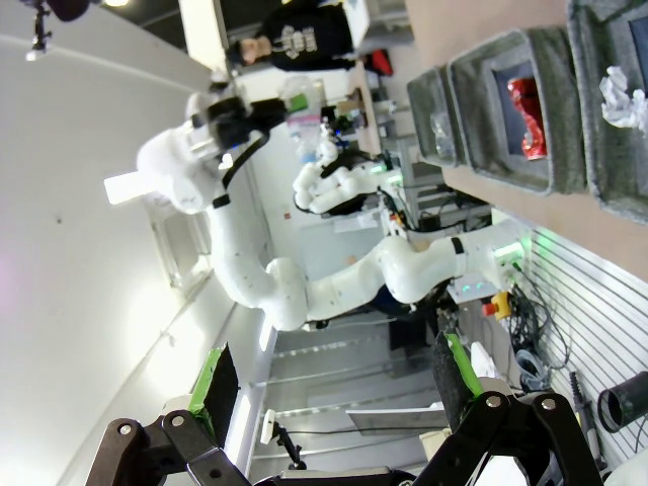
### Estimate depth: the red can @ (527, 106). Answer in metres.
The red can @ (527, 106) sits about 0.44 m away.

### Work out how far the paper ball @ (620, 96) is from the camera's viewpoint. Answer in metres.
That's 0.25 m.

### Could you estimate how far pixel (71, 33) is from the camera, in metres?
1.99 m.

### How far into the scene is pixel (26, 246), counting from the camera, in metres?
Around 1.48 m.

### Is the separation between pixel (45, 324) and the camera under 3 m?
yep

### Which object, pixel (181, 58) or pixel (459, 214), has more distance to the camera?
The more distant is pixel (181, 58).

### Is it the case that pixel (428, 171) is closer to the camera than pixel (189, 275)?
yep

